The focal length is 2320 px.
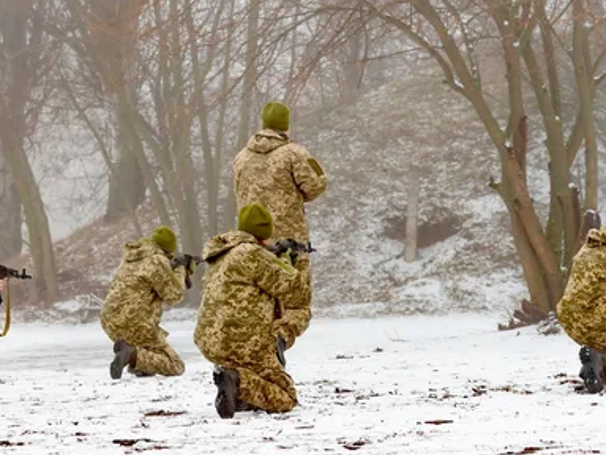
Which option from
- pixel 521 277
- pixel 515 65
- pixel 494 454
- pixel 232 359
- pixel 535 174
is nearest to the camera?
pixel 494 454

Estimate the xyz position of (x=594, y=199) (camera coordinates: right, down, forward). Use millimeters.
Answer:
(3141, -297, 25091)

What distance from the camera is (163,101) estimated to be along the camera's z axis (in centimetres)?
3918

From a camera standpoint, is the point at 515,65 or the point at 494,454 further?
the point at 515,65

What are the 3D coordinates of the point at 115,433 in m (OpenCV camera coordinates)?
(-0.98, 1.08, 12.07)

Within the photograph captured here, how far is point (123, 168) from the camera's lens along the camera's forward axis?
1916 inches

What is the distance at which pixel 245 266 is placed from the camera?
1349 centimetres

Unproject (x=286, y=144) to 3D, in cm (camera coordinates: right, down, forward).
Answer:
(-14, -70, 1959)

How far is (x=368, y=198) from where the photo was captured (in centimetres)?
4647

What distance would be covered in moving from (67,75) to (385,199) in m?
6.76

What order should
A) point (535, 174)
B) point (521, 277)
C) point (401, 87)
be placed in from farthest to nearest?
1. point (401, 87)
2. point (535, 174)
3. point (521, 277)

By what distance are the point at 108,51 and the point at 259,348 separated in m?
24.0

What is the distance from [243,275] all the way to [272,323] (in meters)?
0.35

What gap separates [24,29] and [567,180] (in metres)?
21.7

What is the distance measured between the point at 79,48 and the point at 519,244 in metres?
15.1

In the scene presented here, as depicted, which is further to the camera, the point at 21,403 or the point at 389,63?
the point at 389,63

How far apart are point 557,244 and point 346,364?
5757 millimetres

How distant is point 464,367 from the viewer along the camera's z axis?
63.7ft

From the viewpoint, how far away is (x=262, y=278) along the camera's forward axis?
13495 mm

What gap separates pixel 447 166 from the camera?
47.0 meters

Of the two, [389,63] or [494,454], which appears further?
[389,63]

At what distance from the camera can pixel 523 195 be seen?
25.1 m

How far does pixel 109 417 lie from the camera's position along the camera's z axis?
1360cm
